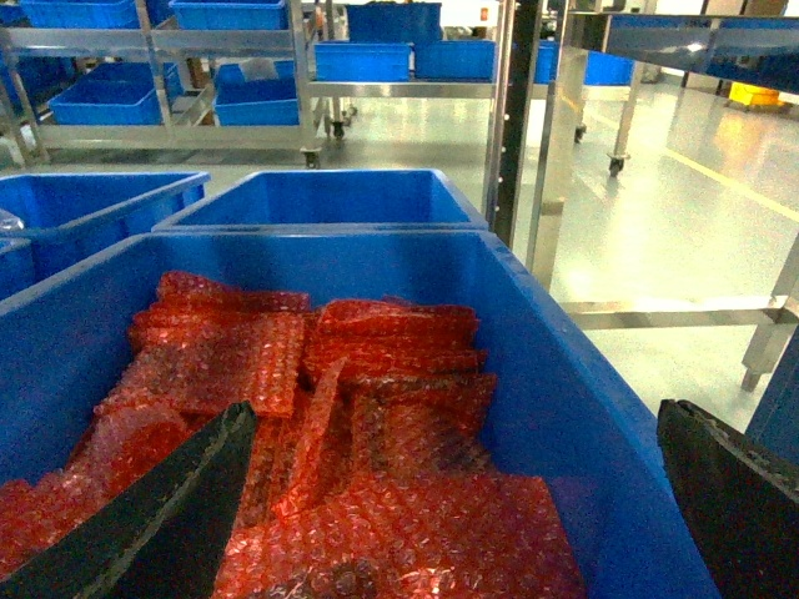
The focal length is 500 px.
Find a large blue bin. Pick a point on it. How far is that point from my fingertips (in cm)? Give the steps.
Where the fingertips would meet: pixel (453, 422), depth ≈ 10.1 cm
Large blue bin: pixel (279, 200), depth ≈ 93.1 cm
Ahead = object depth − fingertip depth = 93.1 − 10.1 = 83.0 cm
Right of the fingertips ≈ -25.0 cm
Down from the fingertips ≈ -22.7 cm
Total distance = √(ahead² + right² + down²) = √(83.0² + (-25.0)² + (-22.7)²) = 89.6 cm
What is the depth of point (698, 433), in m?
0.09
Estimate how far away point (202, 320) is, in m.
0.43
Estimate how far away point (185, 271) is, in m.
0.48
